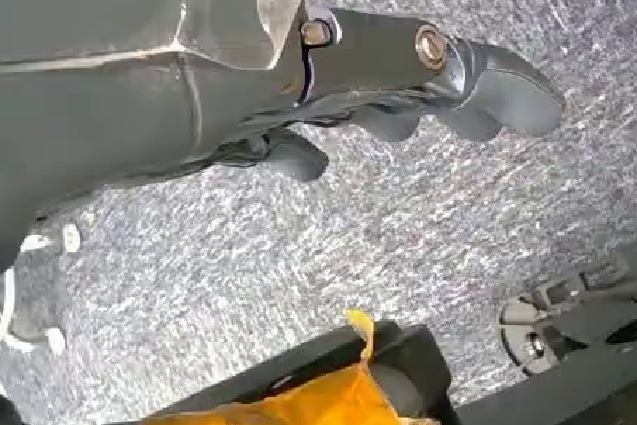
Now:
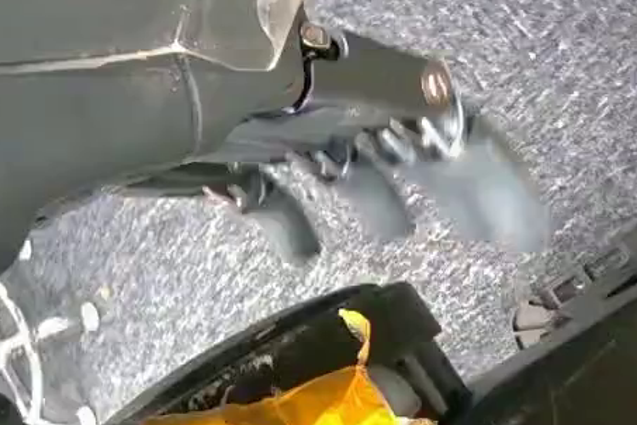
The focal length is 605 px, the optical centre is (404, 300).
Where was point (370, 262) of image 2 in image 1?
[367, 231]
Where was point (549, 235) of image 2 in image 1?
[550, 234]
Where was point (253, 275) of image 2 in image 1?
[246, 224]
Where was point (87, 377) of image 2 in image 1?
[62, 299]
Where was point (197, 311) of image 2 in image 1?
[183, 251]
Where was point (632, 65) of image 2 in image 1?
out of view
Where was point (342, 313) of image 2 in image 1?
moved
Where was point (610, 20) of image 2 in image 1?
out of view
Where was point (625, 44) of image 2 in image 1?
out of view
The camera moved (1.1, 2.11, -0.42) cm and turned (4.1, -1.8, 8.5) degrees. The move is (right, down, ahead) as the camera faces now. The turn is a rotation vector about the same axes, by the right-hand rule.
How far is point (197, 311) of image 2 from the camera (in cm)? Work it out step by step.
Match in image 1: (183, 251)
Lens distortion: small
With the camera's turn undone = (183, 251) rotated by (-4.1, 1.8, -8.5) degrees = (203, 326)
Disparity in y = 326 − 311 = 15 px
Pixels from centre = 326 − 300 = 26 px
Depth = (focal length × move down − pixels from centre × move ahead) ÷ disparity = (605 × 2.11 − 26 × (-0.42)) ÷ 15 = (1276.55 − (-10.92)) ÷ 15 = 1287.47 ÷ 15 = 85.8 cm
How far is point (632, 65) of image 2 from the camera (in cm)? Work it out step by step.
Match in image 1: out of view, so can't triangulate
Depth ≈ 53.3 cm
